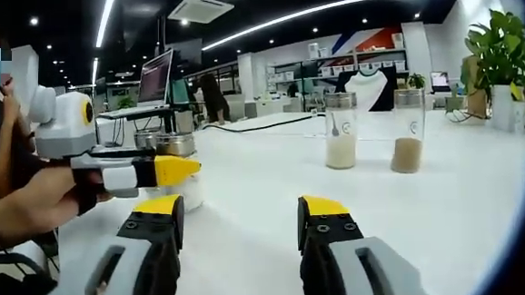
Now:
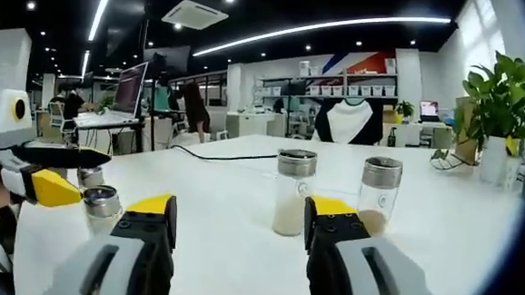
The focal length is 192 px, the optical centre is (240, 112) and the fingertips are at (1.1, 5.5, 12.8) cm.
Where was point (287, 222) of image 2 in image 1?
[340, 158]
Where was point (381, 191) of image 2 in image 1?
[412, 115]
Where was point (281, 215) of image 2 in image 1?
[333, 150]
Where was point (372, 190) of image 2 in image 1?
[403, 117]
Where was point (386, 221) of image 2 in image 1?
[420, 145]
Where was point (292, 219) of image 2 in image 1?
[343, 152]
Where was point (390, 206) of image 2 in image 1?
[421, 133]
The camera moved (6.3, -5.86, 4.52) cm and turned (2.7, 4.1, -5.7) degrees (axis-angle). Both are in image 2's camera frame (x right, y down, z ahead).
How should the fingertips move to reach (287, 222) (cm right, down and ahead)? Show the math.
Match in image 1: (340, 158)
Lens distortion: too large to triangulate
Depth by eye ≈ 23.0 cm
Right of the camera ≈ 6.6 cm
Down from the camera ≈ 15.5 cm
Offset = (right, down, depth) - fingertips = (6.6, 15.5, 23.0) - (1.1, 5.5, 12.8) = (5.5, 10.0, 10.2) cm
Would closing now pinch that exact spot? no
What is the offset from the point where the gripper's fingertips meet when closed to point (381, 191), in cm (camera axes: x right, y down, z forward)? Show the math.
Match in image 1: (412, 115)
Lens distortion: too large to triangulate
Depth by eye ≈ 15.8 cm
Right of the camera ≈ 15.9 cm
Down from the camera ≈ 8.9 cm
Offset = (right, down, depth) - fingertips = (15.9, 8.9, 15.8) - (1.1, 5.5, 12.8) = (14.8, 3.4, 3.0) cm
Would closing now pinch that exact spot? no
